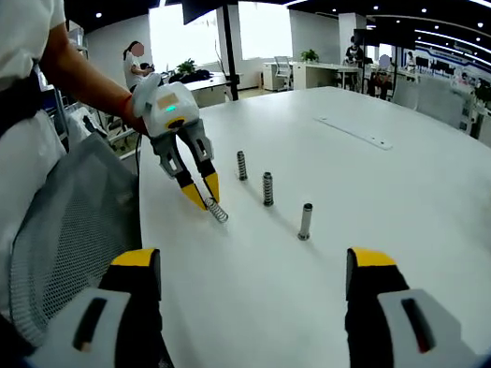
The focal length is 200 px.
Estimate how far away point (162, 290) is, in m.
0.183
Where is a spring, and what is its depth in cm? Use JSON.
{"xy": [212, 207], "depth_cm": 28.8}
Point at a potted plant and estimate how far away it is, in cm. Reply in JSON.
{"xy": [309, 55], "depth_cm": 396.3}
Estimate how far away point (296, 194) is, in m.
0.331
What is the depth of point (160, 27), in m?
3.427
